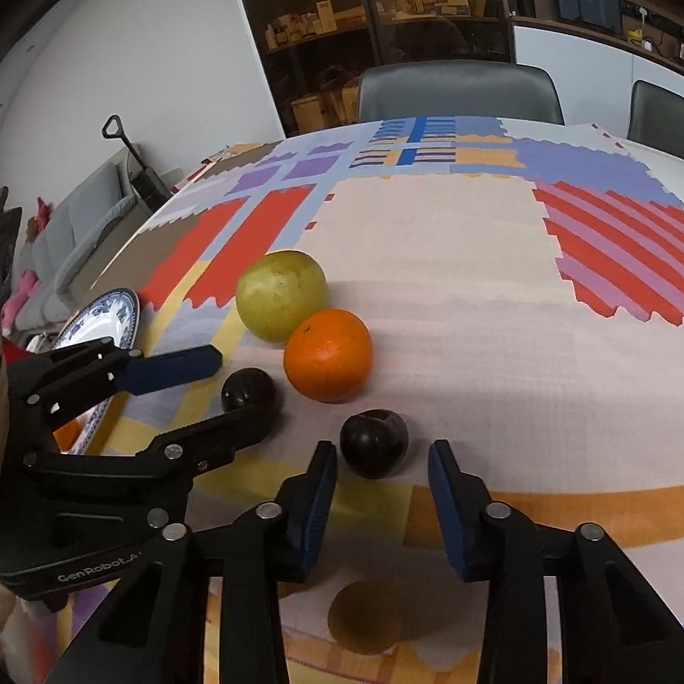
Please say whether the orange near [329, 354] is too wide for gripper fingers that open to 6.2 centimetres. No.
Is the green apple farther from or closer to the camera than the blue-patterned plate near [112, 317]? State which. Closer.
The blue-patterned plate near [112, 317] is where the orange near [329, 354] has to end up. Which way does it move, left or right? Left.
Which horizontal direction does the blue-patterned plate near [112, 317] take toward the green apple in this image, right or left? Right.
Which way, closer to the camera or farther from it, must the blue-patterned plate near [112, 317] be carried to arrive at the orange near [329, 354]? Closer.
